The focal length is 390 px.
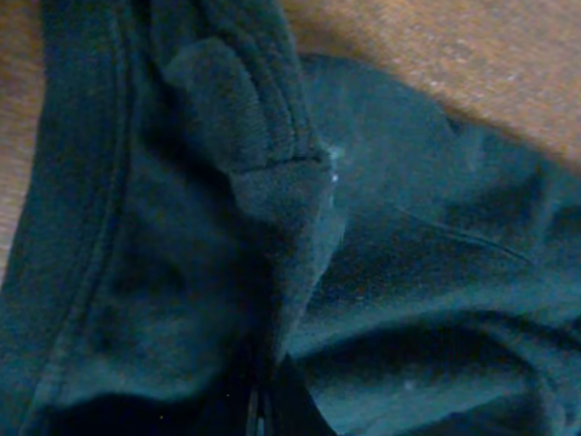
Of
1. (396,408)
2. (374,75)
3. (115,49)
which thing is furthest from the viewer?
(396,408)

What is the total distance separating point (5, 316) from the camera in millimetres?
90

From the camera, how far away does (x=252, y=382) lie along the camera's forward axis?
0.072m

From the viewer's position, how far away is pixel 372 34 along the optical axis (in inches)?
4.50

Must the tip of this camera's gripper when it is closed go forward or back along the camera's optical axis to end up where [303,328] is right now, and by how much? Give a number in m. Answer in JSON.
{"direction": "forward", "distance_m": 0.023}

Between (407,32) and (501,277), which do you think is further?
(501,277)

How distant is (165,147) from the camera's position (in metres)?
0.096

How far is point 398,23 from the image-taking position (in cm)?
11.7

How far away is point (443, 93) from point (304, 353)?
0.092 metres

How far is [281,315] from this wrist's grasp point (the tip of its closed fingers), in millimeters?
15

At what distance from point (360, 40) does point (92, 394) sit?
0.397 feet

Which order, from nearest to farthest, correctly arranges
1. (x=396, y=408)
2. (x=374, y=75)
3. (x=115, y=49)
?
1. (x=115, y=49)
2. (x=374, y=75)
3. (x=396, y=408)

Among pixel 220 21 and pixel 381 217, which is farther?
pixel 381 217

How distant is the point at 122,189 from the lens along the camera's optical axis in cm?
9.4

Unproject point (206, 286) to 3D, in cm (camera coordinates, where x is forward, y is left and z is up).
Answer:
(10.5, 2.3, -1.9)

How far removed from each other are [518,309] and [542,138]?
0.212 feet

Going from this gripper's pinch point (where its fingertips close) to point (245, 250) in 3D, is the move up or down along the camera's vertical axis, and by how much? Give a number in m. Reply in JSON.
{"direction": "up", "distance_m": 0.025}

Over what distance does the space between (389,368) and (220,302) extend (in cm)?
6.5

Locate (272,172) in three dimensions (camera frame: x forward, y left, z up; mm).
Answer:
(98, 5, 11)

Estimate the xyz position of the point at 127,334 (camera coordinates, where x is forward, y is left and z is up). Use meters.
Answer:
(0.099, 0.042, -0.030)

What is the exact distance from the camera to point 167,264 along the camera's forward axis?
0.102m

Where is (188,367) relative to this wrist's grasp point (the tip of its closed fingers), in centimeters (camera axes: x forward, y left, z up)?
(1.1, 2.1, -0.7)

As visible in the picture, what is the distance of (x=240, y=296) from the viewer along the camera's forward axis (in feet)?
0.352

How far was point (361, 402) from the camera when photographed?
13.0 centimetres

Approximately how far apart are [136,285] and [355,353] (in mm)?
74

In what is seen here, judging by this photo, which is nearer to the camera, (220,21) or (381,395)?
(220,21)

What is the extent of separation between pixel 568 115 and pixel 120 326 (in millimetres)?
164
